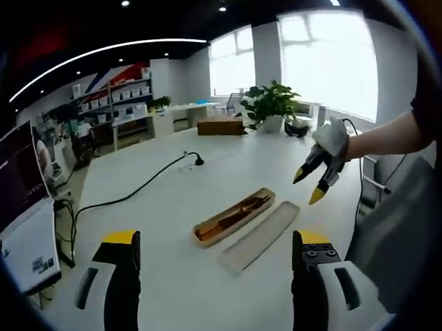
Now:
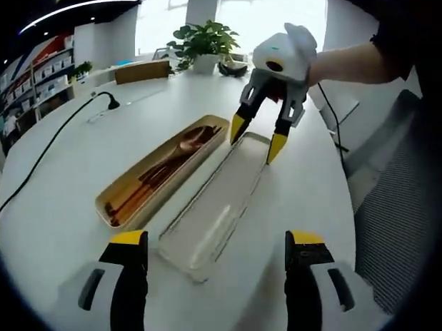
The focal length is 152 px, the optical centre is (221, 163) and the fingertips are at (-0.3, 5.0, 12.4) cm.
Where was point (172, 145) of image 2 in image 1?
[238, 207]
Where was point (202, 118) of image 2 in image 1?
[259, 190]
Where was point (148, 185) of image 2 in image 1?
[222, 226]
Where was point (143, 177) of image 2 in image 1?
[219, 222]
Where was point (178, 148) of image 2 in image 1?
[241, 209]
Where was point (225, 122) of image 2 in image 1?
[273, 194]
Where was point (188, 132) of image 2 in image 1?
[248, 200]
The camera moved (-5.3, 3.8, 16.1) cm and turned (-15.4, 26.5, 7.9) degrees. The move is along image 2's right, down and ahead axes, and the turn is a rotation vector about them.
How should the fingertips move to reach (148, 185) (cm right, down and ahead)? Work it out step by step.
In image 1: (222, 226)
Lens distortion: small
Corrected for the turn = (222, 226) rotated by (15.4, -26.5, -7.9) degrees = (156, 189)
Shift in x = 156 - 148 = 8 px, too small to triangulate
Estimated depth ≈ 15.6 cm
Right of the camera ≈ -8.2 cm
Down from the camera ≈ 2.4 cm
From the fingertips = (right, down, depth) - fingertips = (-8.2, 2.4, 15.6) - (-0.3, 5.0, 12.4) = (-7.9, -2.6, 3.2) cm
Between the fingers? no
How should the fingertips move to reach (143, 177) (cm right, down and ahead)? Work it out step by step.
In image 1: (219, 222)
Lens distortion: too large to triangulate
Estimated depth ≈ 15.9 cm
Right of the camera ≈ -9.0 cm
Down from the camera ≈ 1.7 cm
From the fingertips = (right, down, depth) - fingertips = (-9.0, 1.7, 15.9) - (-0.3, 5.0, 12.4) = (-8.7, -3.3, 3.5) cm
Between the fingers? no
